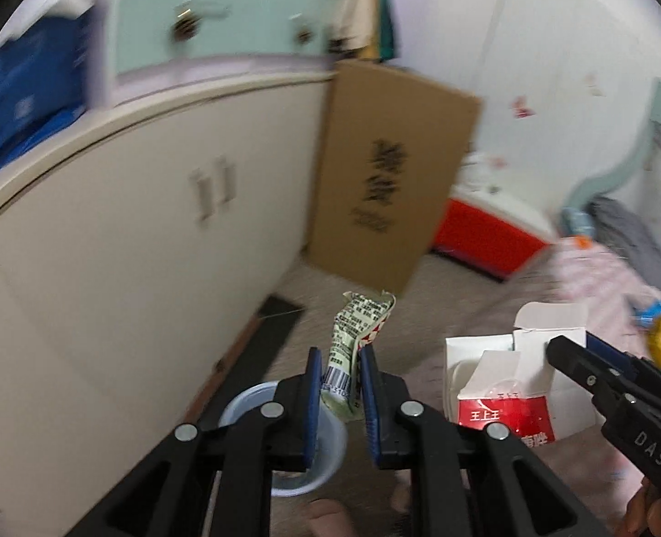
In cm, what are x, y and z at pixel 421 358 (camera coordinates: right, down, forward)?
(33.1, 32.4, 94.6)

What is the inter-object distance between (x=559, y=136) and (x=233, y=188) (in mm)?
1556

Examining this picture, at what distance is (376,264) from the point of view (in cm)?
107.4

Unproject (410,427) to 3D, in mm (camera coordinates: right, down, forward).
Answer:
(22, 45, 68)

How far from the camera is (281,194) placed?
776 mm

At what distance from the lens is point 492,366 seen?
0.449ft

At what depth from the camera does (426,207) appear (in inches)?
33.99

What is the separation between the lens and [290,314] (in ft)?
3.304

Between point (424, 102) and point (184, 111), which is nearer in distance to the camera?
point (184, 111)

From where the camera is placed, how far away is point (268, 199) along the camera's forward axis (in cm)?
71.3

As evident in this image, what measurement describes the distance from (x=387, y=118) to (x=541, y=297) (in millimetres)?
673

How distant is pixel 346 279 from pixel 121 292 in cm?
92.0

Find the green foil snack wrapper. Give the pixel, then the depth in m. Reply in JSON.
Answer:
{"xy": [360, 326], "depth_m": 0.136}

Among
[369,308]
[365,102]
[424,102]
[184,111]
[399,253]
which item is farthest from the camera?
[399,253]

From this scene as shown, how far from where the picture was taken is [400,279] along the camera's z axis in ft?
3.545

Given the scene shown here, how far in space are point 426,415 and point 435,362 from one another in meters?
0.383

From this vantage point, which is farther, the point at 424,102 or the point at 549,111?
the point at 549,111

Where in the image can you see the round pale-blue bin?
(245, 404)

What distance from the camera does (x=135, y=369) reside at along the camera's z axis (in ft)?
1.342
